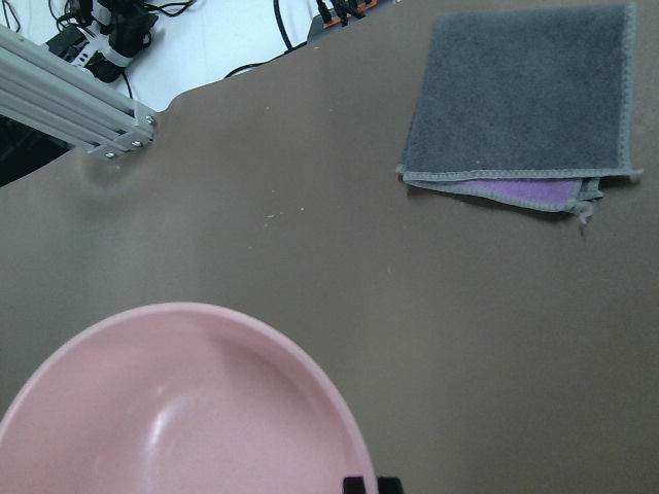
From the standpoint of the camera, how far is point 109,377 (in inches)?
7.46

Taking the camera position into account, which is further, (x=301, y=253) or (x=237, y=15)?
(x=237, y=15)

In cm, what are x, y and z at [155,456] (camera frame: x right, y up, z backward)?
(-7.2, -8.7, -19.6)

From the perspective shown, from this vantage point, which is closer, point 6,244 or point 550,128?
point 550,128

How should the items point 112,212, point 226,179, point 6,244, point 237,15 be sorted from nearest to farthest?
point 226,179 < point 112,212 < point 6,244 < point 237,15

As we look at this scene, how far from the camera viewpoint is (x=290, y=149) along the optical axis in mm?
376

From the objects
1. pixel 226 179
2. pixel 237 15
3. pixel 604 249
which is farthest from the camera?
pixel 237 15

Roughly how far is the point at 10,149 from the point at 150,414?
544mm

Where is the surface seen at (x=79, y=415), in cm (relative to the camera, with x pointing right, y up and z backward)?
(-9.9, -6.7, -18.7)

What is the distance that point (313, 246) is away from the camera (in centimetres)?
35.2

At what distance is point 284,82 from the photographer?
0.390 meters

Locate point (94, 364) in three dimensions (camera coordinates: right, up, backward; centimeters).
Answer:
(-9.2, -4.7, -18.5)

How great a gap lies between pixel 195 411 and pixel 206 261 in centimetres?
20.9

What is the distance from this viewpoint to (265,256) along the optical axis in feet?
1.209

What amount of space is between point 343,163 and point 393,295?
0.106 m

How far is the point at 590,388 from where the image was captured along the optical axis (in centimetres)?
25.9

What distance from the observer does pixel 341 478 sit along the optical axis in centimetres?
17.5

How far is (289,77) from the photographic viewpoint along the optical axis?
389mm

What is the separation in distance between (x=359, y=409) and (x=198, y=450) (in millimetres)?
142

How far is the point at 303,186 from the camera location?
365mm

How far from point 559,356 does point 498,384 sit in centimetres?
3.8

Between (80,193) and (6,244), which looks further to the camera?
(6,244)

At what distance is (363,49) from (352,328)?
0.209m
